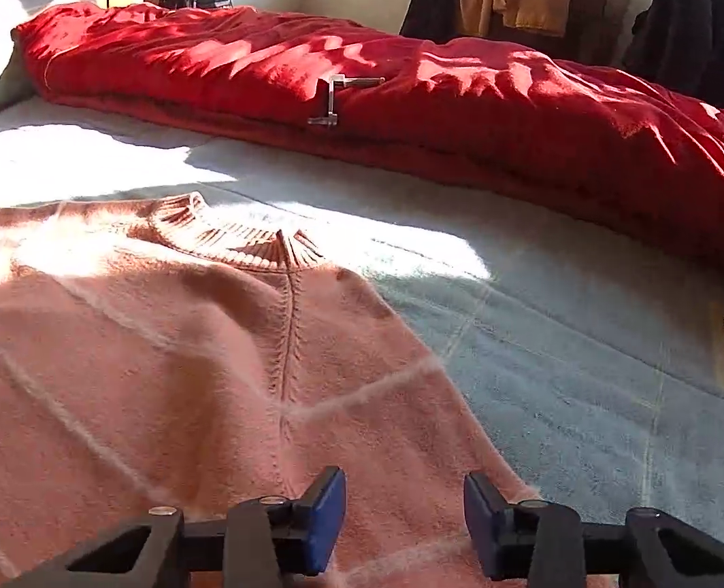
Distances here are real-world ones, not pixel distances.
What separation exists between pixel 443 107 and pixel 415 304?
299 mm

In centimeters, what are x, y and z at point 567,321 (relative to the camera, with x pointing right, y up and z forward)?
(16.5, -1.9, 38.5)

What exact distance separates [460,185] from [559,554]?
0.541m

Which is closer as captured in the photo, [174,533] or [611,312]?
[174,533]

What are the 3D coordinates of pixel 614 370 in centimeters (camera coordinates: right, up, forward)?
(18.8, -5.3, 34.3)

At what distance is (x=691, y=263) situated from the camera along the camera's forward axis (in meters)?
0.492

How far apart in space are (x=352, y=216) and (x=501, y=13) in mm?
1286

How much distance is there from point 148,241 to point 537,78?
49.4cm

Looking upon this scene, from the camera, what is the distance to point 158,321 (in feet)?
1.136

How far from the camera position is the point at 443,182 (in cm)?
58.1

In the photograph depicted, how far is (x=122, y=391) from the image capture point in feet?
0.940

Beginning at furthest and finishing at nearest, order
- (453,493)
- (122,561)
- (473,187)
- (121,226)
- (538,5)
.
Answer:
(538,5) > (473,187) > (121,226) > (453,493) > (122,561)

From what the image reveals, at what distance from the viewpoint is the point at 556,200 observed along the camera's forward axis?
1.775 feet

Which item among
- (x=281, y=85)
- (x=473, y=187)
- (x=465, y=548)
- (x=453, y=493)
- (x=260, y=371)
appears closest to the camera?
(x=465, y=548)

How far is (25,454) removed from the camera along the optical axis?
0.787 feet

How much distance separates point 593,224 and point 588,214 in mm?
13

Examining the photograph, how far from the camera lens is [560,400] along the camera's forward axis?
1.032 ft

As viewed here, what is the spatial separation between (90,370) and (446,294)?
0.268 m

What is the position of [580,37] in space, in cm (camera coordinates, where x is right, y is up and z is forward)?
(65.0, 83.0, 133.6)

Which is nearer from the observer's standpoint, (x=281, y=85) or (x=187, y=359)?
(x=187, y=359)

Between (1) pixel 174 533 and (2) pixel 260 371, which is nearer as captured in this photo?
(1) pixel 174 533

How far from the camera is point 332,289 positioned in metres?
0.383

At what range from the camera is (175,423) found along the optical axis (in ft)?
0.875
